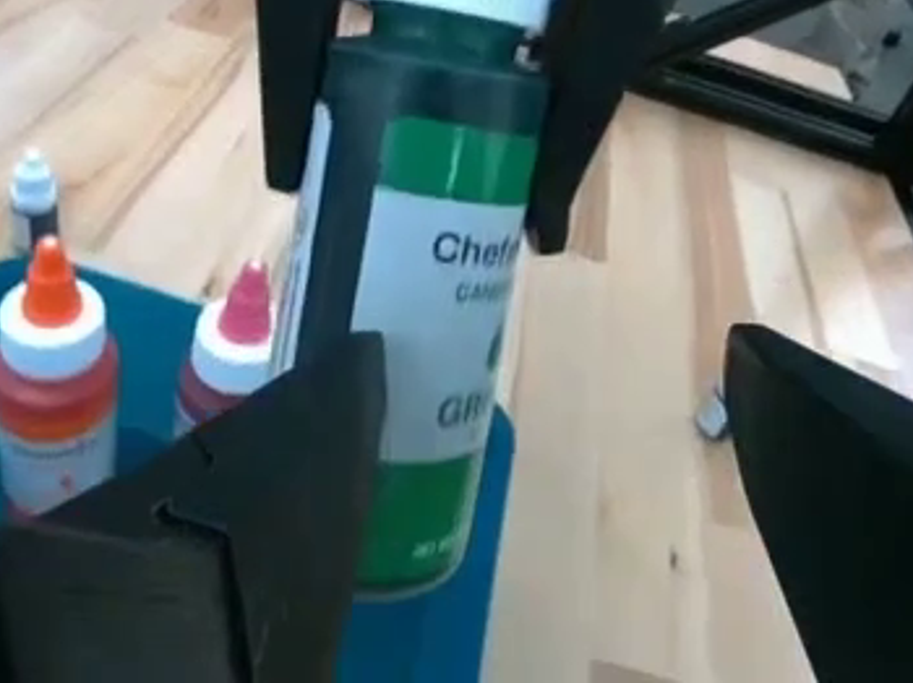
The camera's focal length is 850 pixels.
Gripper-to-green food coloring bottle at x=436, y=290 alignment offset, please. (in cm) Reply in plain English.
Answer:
Pointing the fingers straight at the green food coloring bottle at x=436, y=290 calls for a shift of 1.6 cm left and 0.9 cm up.
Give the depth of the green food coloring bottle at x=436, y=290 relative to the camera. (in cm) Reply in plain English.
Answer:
In camera coordinates, the green food coloring bottle at x=436, y=290 has a depth of 11.0 cm.
